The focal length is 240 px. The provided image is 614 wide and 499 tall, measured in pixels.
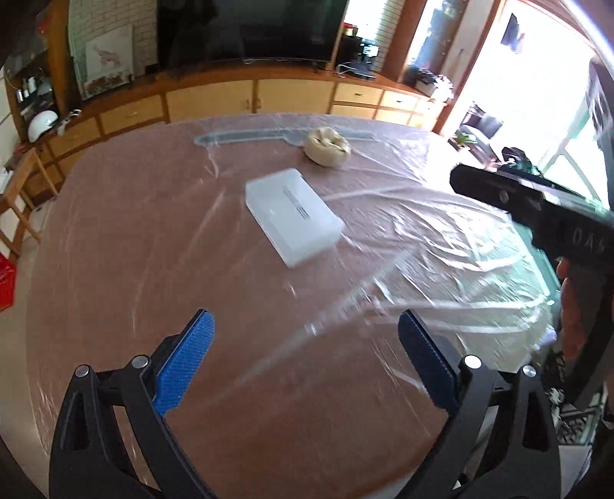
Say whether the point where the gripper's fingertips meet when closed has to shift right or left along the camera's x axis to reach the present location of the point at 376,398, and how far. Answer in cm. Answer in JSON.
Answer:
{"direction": "right", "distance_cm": 4.7}

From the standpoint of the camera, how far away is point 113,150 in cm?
21.3

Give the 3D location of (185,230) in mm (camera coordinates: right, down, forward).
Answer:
(-95, -16, 171)

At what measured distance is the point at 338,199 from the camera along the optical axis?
217 mm

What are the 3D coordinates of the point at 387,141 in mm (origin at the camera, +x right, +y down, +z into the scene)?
(123, -164, 309)

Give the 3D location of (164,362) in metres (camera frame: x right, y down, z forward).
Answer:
(-0.048, 0.038, 0.064)

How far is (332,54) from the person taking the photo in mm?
1274

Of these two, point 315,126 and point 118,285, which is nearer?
point 118,285

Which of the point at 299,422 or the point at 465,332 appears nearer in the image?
the point at 299,422

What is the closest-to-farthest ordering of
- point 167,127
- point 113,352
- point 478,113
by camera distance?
1. point 113,352
2. point 167,127
3. point 478,113

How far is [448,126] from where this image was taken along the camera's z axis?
195.3 centimetres

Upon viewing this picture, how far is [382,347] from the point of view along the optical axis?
14.9cm

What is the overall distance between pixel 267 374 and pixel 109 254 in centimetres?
15.6

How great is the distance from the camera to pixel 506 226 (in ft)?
0.900

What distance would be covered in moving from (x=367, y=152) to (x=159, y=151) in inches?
10.09

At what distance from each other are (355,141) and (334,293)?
0.721 feet

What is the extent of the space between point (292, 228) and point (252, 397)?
0.117 m

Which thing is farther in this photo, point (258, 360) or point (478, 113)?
point (478, 113)

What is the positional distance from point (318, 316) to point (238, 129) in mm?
240

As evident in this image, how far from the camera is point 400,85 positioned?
1651 mm

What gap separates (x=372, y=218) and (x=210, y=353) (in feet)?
0.575

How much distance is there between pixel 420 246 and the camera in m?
0.206

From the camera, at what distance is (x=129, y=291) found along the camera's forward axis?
0.442ft

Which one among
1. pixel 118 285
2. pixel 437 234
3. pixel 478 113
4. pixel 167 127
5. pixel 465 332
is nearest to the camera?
pixel 118 285

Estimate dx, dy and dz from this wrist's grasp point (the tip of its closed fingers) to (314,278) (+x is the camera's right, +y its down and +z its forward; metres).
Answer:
(0.007, -0.015, 0.038)

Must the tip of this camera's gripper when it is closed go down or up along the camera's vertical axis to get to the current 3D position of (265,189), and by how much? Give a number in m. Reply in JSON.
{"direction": "up", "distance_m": 0.083}

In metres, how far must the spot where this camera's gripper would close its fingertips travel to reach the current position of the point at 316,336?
0.027
